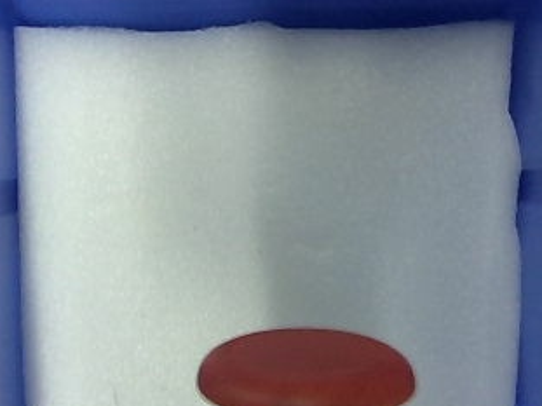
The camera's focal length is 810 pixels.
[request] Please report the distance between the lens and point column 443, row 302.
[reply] 11.0 inches
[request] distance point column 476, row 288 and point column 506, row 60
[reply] 3.1 inches
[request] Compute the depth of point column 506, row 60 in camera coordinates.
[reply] 10.8 inches
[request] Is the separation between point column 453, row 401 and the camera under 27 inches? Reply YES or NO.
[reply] YES
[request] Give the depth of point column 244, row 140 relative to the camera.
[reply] 10.8 inches
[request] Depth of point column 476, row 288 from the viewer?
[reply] 11.0 inches
